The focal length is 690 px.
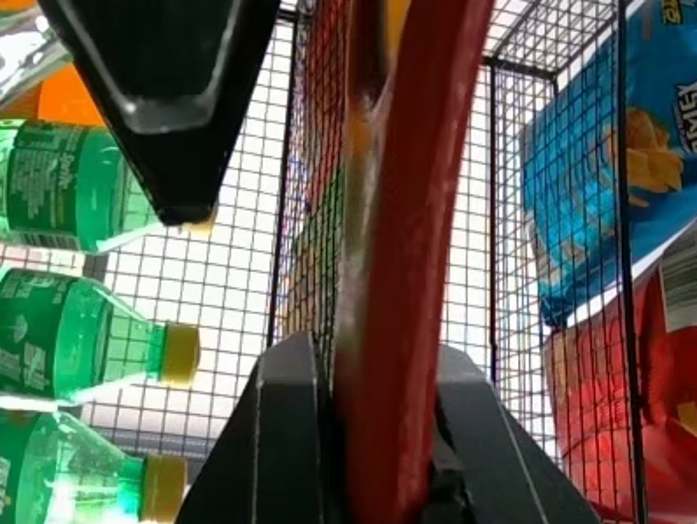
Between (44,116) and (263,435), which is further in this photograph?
(44,116)

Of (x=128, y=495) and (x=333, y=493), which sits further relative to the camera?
(x=128, y=495)

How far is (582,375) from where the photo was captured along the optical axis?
33.1cm

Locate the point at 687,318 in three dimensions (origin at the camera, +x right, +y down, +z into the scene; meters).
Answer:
(0.129, 0.022, 0.278)

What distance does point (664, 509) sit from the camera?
1.003 ft

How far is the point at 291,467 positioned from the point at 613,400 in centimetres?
26.8

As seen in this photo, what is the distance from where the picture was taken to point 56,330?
0.929 feet

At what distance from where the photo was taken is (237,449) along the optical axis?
67 mm

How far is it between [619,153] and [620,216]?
0.095 feet

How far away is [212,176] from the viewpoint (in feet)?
0.244

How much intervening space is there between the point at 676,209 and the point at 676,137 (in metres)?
0.031

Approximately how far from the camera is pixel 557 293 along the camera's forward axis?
384mm

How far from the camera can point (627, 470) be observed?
28.8cm

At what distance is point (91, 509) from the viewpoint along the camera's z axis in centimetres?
27.2

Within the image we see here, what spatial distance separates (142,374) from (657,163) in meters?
0.248

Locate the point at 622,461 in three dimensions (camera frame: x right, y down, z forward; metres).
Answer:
(0.112, 0.082, 0.292)

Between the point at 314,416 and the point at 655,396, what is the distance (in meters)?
0.243

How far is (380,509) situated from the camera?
6.2 centimetres

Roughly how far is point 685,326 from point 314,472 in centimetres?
25.1

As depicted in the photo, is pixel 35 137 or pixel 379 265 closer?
pixel 379 265

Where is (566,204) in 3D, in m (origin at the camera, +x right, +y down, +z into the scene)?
(0.111, -0.029, 0.370)
